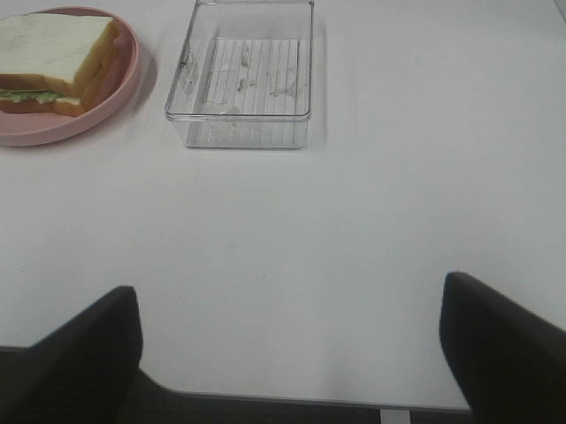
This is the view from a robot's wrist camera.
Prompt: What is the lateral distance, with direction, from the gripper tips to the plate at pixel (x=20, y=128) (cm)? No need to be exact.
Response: 26 to the left

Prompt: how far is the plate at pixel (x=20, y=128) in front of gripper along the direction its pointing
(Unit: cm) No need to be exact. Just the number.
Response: 35

